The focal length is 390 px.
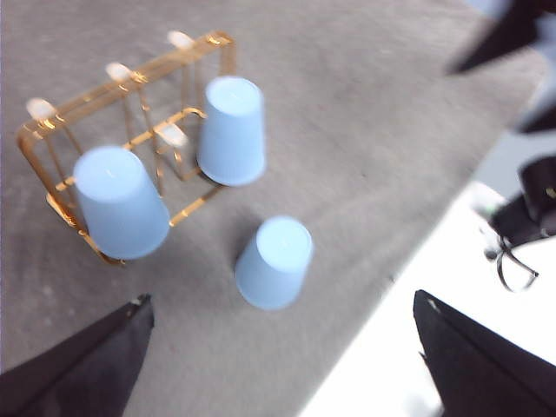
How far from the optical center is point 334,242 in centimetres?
52.8

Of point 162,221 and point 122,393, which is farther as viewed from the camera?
point 162,221

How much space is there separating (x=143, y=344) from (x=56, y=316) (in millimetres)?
376

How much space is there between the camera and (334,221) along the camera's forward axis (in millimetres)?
544

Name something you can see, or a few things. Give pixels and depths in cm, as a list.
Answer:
- rack (52, 186): 38.6 cm
- free cup (275, 263): 36.3 cm

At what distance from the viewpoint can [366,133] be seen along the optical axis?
63.0 cm

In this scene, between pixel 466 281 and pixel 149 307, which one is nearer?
pixel 149 307

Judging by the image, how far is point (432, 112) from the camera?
2.230ft

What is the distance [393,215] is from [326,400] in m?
0.265

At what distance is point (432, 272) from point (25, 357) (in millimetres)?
485

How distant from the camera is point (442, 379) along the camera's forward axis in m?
0.104

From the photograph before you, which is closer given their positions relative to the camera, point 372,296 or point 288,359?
point 288,359

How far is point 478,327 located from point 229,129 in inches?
14.15

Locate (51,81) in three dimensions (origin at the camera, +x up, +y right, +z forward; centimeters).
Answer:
(18.1, -33.0, 56.1)

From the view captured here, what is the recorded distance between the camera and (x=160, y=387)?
41.1 centimetres

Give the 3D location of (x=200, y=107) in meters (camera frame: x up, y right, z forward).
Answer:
(0.152, -0.127, 0.593)

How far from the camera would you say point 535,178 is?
484mm

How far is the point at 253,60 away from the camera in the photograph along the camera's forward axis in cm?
65.8
